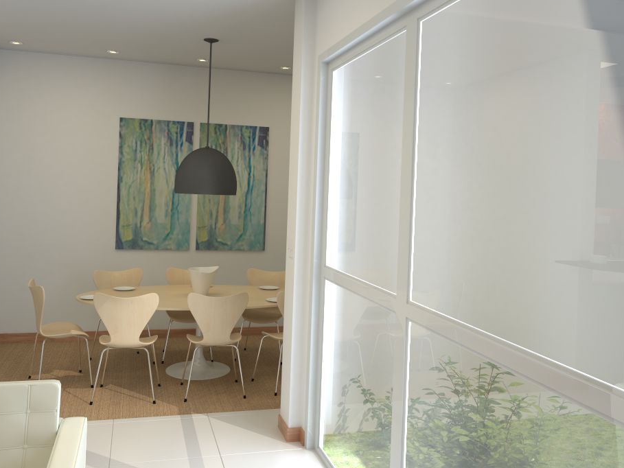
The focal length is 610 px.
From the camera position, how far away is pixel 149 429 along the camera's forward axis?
4501 mm

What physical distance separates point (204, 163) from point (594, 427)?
4.42 meters

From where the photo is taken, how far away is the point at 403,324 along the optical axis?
290cm

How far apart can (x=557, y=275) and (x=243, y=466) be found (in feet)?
9.08

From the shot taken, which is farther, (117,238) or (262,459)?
(117,238)

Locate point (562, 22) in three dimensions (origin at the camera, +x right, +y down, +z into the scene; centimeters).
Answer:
(77, -65, 184)

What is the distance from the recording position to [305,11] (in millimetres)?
4174

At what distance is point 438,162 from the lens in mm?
2600

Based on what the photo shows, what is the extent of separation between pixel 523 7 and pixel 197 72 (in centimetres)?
553

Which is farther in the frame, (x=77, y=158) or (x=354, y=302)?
(x=77, y=158)

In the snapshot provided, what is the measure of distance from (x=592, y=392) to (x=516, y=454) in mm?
472

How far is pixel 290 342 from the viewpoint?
4361 millimetres

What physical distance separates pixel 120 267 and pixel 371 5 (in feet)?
15.8

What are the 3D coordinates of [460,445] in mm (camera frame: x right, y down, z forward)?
(578, 820, 2430)

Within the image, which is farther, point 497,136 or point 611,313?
point 497,136

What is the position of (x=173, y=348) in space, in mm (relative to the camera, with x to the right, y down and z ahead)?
(-1519, 1247, 6742)

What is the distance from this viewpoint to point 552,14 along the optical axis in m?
1.89

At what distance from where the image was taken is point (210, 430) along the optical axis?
452 centimetres

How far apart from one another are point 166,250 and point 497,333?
5454 millimetres

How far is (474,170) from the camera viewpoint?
2332 mm

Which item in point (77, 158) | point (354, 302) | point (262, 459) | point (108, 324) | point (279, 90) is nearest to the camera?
point (354, 302)

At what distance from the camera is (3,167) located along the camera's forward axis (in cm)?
655

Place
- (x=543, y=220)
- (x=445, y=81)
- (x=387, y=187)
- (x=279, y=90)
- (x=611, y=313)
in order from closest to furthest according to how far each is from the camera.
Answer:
(x=611, y=313)
(x=543, y=220)
(x=445, y=81)
(x=387, y=187)
(x=279, y=90)
